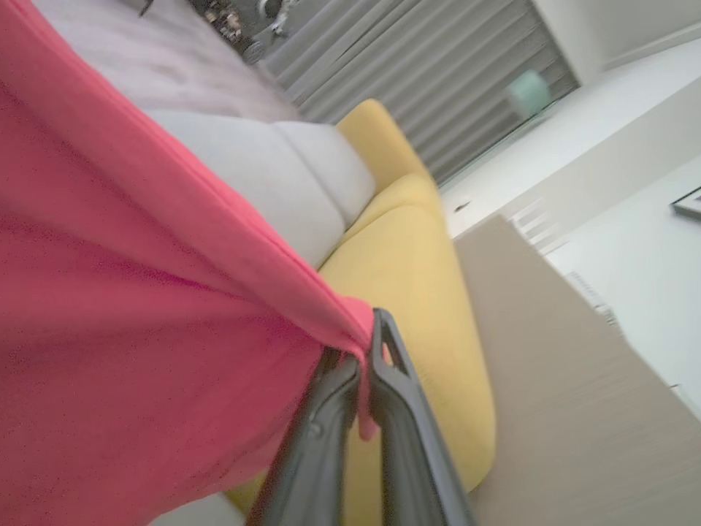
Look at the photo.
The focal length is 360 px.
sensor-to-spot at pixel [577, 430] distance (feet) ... 1.6
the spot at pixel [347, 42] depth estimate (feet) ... 10.8
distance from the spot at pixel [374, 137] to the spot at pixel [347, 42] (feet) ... 4.0
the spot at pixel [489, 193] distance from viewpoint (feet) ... 6.5
